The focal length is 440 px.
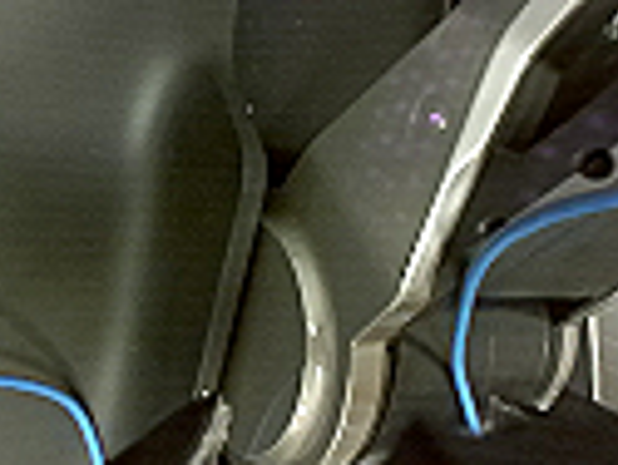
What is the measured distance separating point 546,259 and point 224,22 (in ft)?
0.536

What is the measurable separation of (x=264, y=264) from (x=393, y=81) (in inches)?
3.23

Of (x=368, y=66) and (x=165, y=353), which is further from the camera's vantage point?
(x=368, y=66)

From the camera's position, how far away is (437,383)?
17.4 centimetres

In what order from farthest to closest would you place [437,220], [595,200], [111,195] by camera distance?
[111,195]
[437,220]
[595,200]

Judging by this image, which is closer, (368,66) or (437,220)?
(437,220)

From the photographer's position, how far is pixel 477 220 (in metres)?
0.137

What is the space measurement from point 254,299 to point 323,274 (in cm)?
3.6

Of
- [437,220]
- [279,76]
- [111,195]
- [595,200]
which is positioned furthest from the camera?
[279,76]

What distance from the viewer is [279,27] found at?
0.247 m

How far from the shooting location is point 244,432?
177 millimetres

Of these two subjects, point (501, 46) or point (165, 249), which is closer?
point (501, 46)

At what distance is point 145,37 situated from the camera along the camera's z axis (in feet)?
0.586

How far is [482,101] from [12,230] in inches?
6.71

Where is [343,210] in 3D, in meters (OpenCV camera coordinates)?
(0.012, -0.008, 0.158)

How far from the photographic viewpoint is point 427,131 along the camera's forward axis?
14.6cm

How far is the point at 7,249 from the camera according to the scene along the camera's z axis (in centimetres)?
15.9

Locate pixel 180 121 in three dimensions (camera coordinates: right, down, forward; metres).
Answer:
(-0.054, -0.047, 0.183)

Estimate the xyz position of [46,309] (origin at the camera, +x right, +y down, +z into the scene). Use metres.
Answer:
(-0.106, 0.031, 0.170)

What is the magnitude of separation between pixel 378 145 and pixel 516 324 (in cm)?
11.4

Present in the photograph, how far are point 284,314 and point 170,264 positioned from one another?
0.179ft

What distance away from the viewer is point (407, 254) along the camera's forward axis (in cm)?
14.1

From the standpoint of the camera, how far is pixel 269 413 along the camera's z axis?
0.166 m
